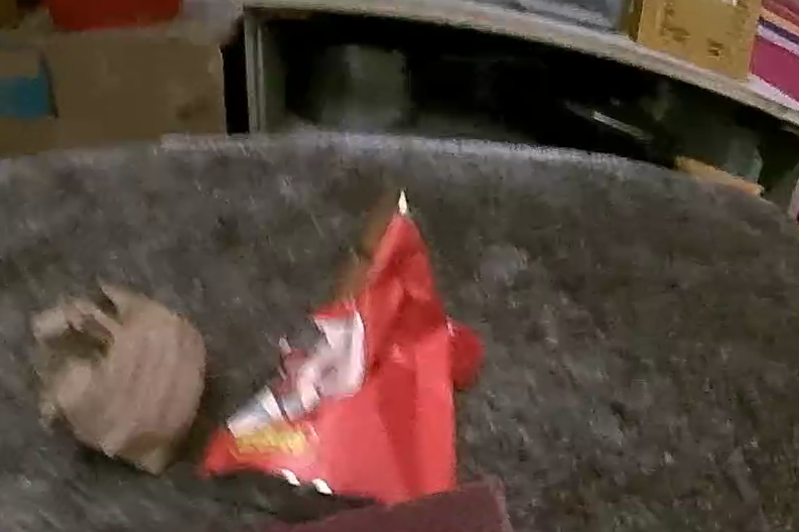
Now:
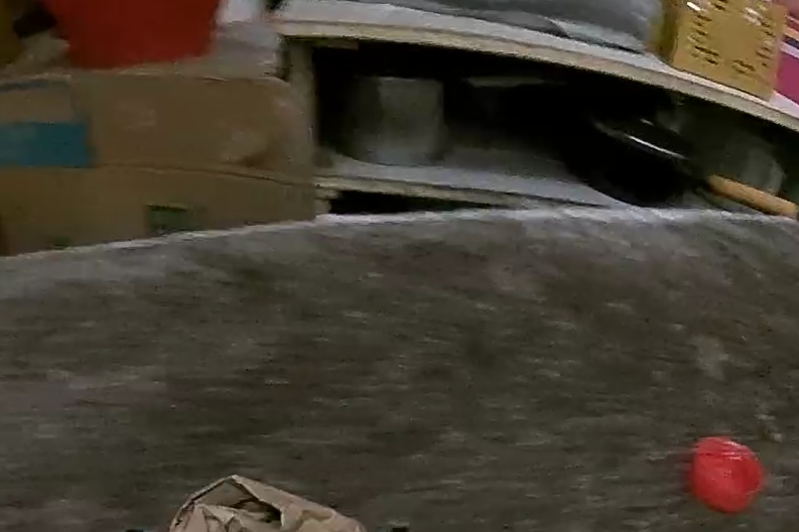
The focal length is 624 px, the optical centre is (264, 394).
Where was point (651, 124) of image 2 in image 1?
[623, 106]
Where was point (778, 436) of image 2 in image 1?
[553, 339]
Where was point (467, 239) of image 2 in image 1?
[274, 155]
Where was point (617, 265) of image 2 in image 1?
[433, 183]
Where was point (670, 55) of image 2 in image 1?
[637, 33]
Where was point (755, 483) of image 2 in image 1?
[470, 363]
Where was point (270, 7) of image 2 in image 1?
out of view
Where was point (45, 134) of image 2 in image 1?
[17, 88]
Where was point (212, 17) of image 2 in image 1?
out of view
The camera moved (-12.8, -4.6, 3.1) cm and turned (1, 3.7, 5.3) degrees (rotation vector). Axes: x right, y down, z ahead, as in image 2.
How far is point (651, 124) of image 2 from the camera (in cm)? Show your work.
Match in image 1: (623, 106)
Lens distortion: too large to triangulate
Depth by eye ~ 66.8 cm
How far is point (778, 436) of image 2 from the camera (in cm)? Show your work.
Match in image 1: (553, 339)
Lens distortion: too large to triangulate
Depth by eye ~ 20.3 cm
